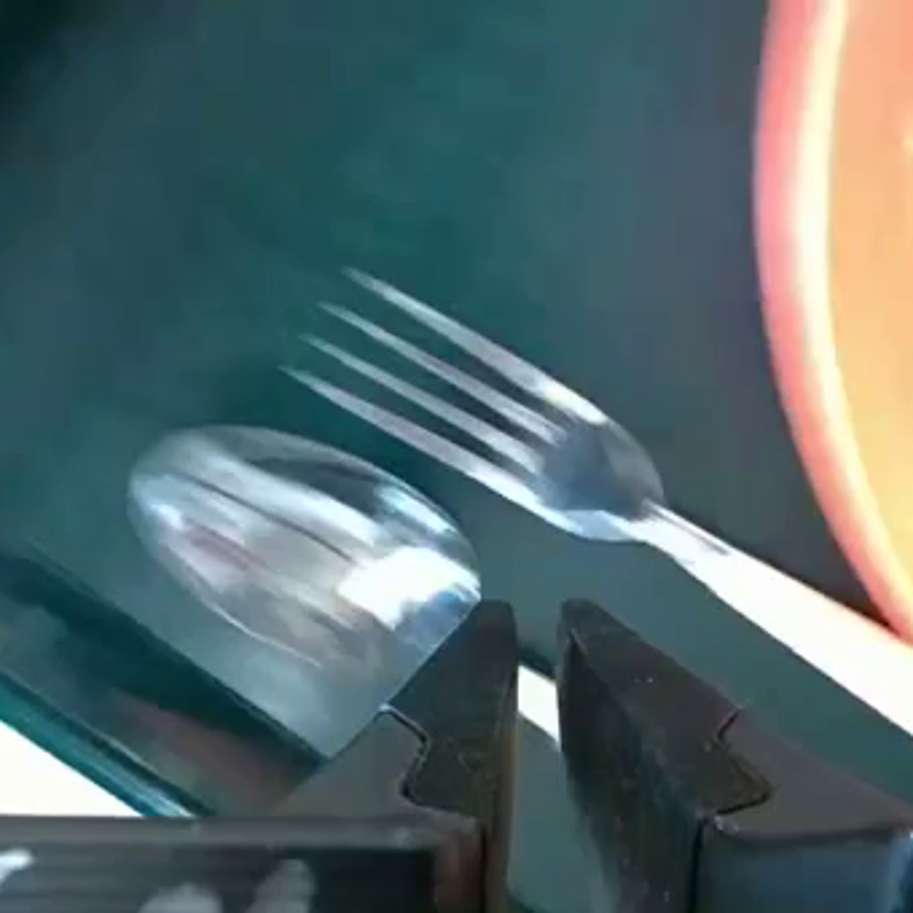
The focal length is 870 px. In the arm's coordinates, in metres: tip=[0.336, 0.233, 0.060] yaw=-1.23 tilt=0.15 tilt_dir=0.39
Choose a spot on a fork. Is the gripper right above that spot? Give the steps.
Fork: pixel (551, 455)
Spot straight below the gripper: (520, 521)
Error right in the image ≈ 0.006 m
Error up in the image ≈ 0.014 m
Image right, in the arm's axes = (cos(yaw), sin(yaw)) = (cos(-1.23), sin(-1.23)) = (0.334, -0.942)
Image up, in the arm's axes = (-sin(yaw), cos(yaw)) = (0.942, 0.334)
Move = error right · image right + error up · image up = 0.006 · (0.334, -0.942) + 0.014 · (0.942, 0.334) = (0.015, -0.001) m
Target = tip + move = (0.336, 0.233) + (0.015, -0.001) = (0.351, 0.232) m
Distance to move = √(0.015² + (-0.001)²) = 0.015 m
Lined up (within 0.02 m)? 0.015 < 0.02, so yes
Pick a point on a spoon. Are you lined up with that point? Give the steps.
Spoon: pixel (294, 535)
Spot straight below the gripper: (520, 521)
Error right in the image ≈ -0.042 m
Error up in the image ≈ 0.000 m
Image right, in the arm's axes = (cos(yaw), sin(yaw)) = (cos(-1.23), sin(-1.23)) = (0.334, -0.942)
Image up, in the arm's axes = (-sin(yaw), cos(yaw)) = (0.942, 0.334)
Move = error right · image right + error up · image up = -0.042 · (0.334, -0.942) + 0.000 · (0.942, 0.334) = (-0.014, 0.040) m
Target = tip + move = (0.336, 0.233) + (-0.014, 0.040) = (0.322, 0.273) m
Distance to move = √((-0.014)² + 0.040²) = 0.042 m
Lined up (within 0.02 m)? 0.042 ≥ 0.02, so no
